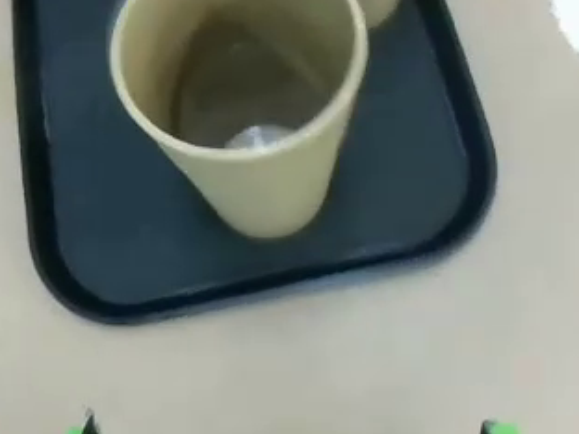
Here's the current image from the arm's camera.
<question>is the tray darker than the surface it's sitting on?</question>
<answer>Yes, it's darker</answer>
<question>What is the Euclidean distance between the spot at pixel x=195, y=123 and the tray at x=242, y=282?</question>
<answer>0.094 m</answer>
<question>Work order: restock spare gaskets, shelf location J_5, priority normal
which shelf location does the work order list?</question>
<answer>The shelf location is J_5.</answer>
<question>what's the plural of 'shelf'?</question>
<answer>The plural of 'shelf' is 'shelves'.</answer>
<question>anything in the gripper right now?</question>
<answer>No, nothing</answer>
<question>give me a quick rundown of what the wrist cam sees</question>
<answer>A dark blue tray with a black rim sits on a pale beige surface. A cream cup stands on it with something clear or shiny at the bottom, and part of another cream object shows at the top edge. Two green-tipped gripper fingers just show in the bottom corners.</answer>
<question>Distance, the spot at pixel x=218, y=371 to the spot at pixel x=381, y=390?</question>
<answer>0.087 m</answer>
